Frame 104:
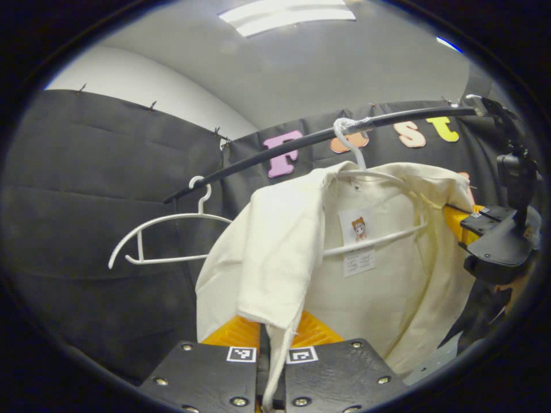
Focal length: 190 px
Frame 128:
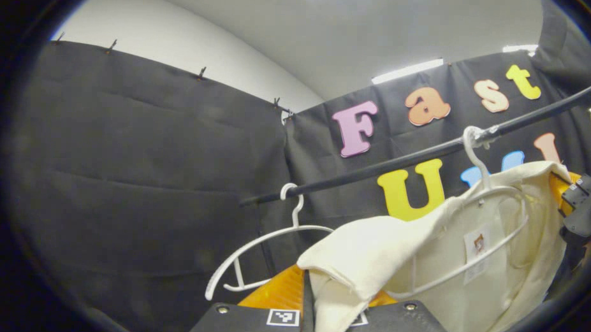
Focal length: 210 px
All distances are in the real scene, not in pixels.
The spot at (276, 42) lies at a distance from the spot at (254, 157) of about 1.72 metres.
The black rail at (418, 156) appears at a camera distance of 0.26 metres.
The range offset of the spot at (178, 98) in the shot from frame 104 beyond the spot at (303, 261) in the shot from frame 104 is 1.25 metres.
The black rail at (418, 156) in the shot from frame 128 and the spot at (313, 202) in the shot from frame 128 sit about 0.95 metres from each other.
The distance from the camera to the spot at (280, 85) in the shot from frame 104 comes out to 1.87 metres.
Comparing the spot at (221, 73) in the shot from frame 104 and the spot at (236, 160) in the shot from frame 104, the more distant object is the spot at (221, 73) in the shot from frame 104.
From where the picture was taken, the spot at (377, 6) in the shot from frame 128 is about 1.29 metres away.
